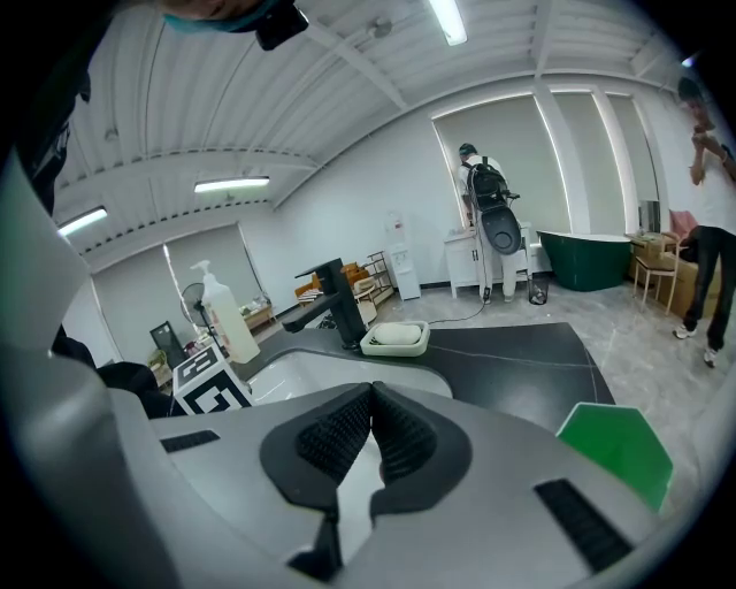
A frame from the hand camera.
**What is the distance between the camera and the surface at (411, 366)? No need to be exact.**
approx. 1 foot

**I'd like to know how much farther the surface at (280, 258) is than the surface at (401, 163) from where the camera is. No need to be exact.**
approx. 6 feet

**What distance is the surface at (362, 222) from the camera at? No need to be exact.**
approx. 10 feet

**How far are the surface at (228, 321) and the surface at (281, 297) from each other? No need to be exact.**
approx. 15 feet

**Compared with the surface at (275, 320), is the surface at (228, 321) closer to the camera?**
yep

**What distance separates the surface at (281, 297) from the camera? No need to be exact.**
approx. 14 feet

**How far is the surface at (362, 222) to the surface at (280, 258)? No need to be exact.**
approx. 9 feet

